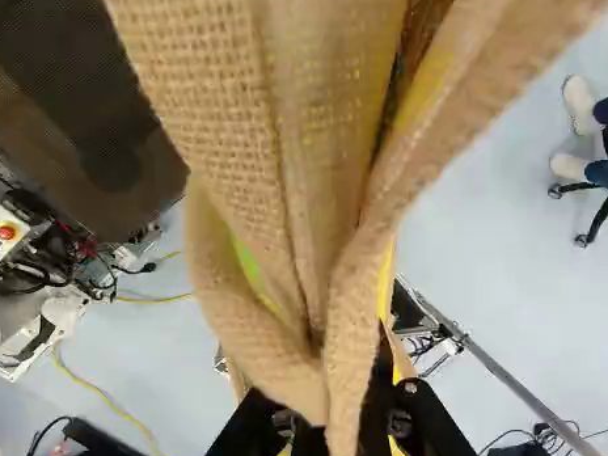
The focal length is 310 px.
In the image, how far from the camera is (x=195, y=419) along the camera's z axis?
143.8 centimetres

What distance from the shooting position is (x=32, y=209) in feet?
2.442

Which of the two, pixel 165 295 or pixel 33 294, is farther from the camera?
pixel 165 295

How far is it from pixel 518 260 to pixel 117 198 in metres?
1.698

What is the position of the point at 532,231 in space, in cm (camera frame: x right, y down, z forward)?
(116.1, 1.4, 146.5)

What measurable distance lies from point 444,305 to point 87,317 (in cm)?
155.5

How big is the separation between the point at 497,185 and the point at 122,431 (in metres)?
2.041

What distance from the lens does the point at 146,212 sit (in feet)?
2.078

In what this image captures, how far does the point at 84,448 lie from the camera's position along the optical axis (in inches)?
53.62

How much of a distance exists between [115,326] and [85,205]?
35.37 inches

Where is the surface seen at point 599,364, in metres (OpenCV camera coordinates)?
(1.894, 0.874, 1.712)

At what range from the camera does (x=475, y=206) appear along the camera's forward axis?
55.29 inches

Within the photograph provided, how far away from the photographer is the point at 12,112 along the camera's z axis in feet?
1.869

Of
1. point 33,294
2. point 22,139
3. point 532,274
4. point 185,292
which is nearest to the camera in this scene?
point 22,139

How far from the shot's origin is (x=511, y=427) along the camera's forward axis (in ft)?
5.631

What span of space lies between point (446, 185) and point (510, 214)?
0.397 meters

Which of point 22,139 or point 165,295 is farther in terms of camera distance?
point 165,295

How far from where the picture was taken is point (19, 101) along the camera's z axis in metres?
0.569

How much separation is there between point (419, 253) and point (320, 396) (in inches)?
55.38

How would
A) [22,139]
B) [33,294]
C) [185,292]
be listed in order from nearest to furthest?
[22,139]
[33,294]
[185,292]

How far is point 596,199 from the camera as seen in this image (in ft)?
4.857

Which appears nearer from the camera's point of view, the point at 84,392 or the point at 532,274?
the point at 84,392

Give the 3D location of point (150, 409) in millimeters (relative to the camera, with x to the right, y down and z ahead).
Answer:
(-680, 808, 1391)
